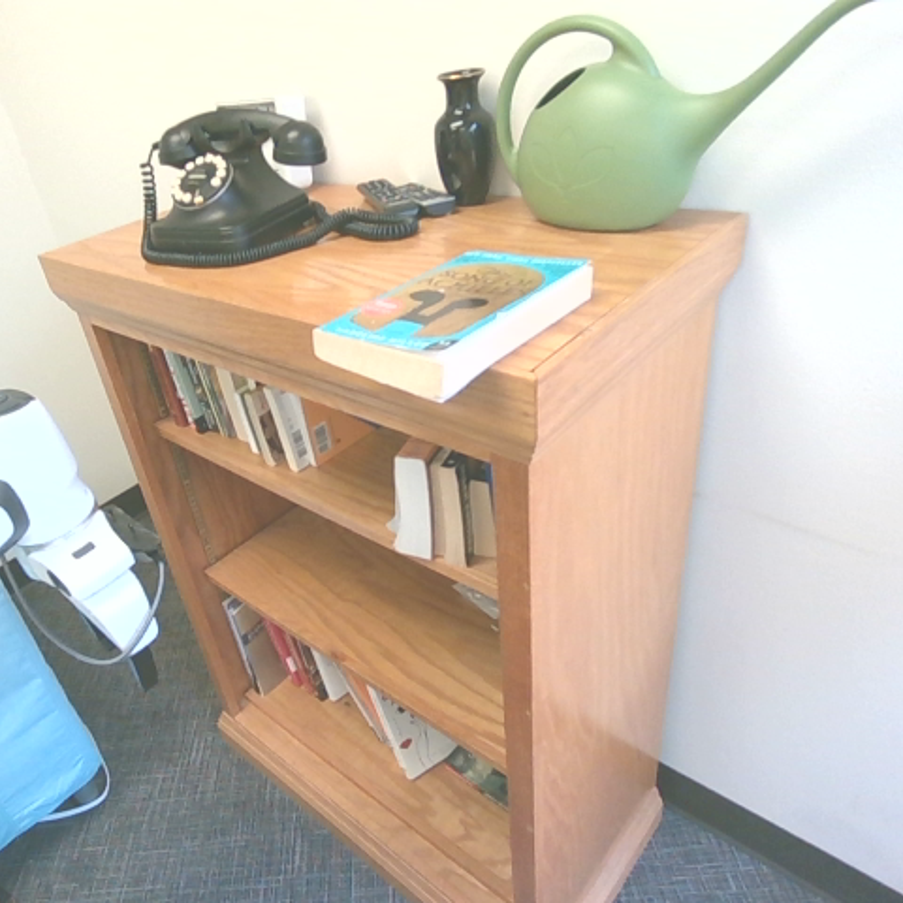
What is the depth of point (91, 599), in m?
0.662
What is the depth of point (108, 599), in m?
0.665
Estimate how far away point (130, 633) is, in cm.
68.0
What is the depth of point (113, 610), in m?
0.666
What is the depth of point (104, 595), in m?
0.666
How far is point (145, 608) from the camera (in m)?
0.686
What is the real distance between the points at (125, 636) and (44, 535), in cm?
11.9
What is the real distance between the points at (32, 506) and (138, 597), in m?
0.125
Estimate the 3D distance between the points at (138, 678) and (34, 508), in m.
0.230
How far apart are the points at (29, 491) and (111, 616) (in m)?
0.134
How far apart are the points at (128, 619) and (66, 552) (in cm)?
8.4
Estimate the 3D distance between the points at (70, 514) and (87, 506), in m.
0.020
